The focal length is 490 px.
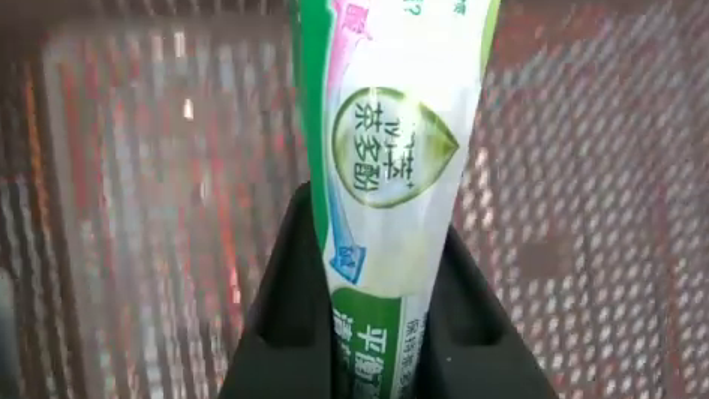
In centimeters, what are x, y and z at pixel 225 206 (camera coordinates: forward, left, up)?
(25.5, 6.8, -0.4)

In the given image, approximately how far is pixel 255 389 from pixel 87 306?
207 mm

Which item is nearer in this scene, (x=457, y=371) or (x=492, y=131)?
(x=457, y=371)

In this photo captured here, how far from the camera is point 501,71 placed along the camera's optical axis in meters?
0.295

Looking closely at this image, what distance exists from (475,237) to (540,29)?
0.130 meters

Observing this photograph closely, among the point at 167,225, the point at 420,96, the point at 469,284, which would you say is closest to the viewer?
the point at 420,96

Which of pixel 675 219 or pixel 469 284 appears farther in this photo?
pixel 675 219

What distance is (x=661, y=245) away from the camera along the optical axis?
0.321 metres

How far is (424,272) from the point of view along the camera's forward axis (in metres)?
0.072

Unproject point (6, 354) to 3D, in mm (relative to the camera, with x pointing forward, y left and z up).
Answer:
(187, 140, -63)

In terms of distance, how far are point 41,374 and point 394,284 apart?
20.8cm

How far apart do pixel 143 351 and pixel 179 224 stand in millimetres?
70

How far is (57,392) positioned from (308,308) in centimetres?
19.2

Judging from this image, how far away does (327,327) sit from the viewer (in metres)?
0.081

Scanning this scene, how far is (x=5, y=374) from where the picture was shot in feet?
0.607

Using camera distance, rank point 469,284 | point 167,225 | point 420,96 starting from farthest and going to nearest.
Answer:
point 167,225 > point 469,284 > point 420,96

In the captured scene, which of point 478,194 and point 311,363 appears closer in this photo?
point 311,363

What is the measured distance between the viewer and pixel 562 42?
304mm

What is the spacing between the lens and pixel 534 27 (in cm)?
29.8

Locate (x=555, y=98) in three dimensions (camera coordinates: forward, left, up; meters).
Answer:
(0.305, -0.121, 0.061)

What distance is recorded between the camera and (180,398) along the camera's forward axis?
25.9 centimetres

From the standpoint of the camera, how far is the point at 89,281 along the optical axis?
0.781ft

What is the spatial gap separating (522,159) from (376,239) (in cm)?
25.5
